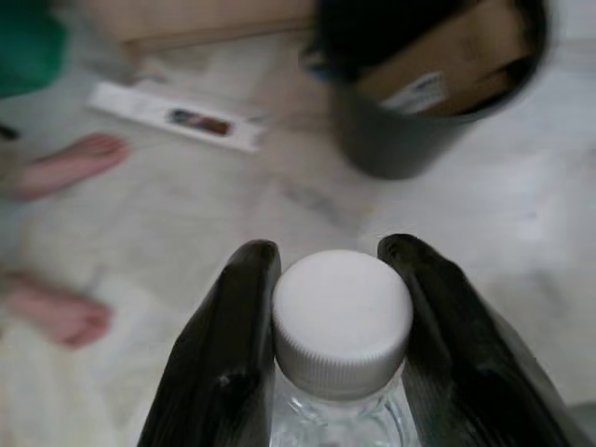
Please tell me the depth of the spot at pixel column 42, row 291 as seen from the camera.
73.4 centimeters or so.
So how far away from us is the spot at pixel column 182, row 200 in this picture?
Close to 76.9 centimeters.
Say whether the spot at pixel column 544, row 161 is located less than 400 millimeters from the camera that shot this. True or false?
false
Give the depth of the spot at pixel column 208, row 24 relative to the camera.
It's 75.7 centimeters away.
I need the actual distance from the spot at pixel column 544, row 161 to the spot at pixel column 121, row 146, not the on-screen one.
The distance is about 87.1 centimeters.
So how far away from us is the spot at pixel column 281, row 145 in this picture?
The depth is 78.0 centimeters.
